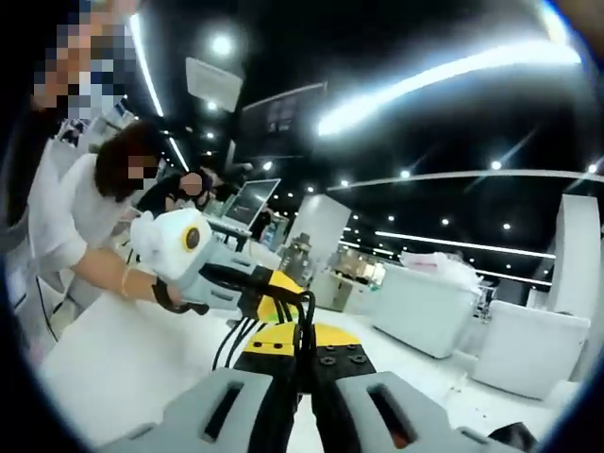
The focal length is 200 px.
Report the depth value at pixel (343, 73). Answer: 178.2 centimeters
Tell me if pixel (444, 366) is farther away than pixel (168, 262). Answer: yes
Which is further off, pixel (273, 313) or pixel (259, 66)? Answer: pixel (259, 66)
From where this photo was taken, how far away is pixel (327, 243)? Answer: 518.8 centimeters
